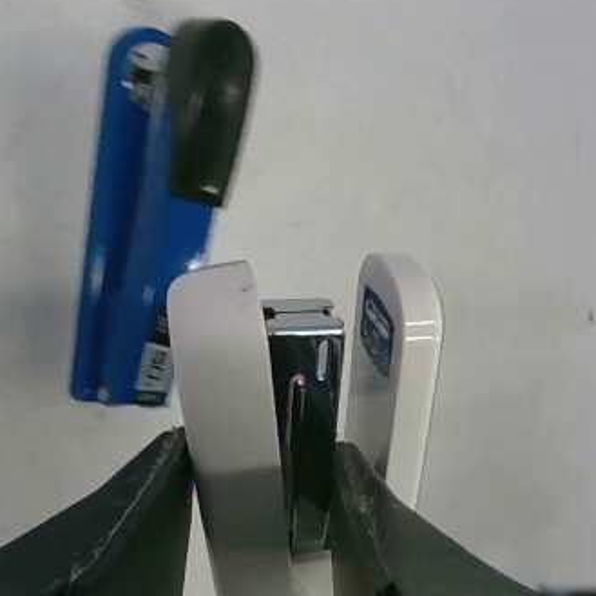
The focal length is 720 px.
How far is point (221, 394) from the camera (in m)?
0.129
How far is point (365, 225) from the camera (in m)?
0.392
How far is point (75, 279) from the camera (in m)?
0.283
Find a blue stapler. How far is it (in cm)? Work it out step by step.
Pixel: (174, 91)
Endpoints: (139, 405), (186, 22)
Apparent span = √((186 - 139)² + (405 - 22)²) = 386 px
True span ≈ 14.0 cm
Depth = focal length · true span / apparent span = 720 · 14.0 / 386 = 26.1 cm
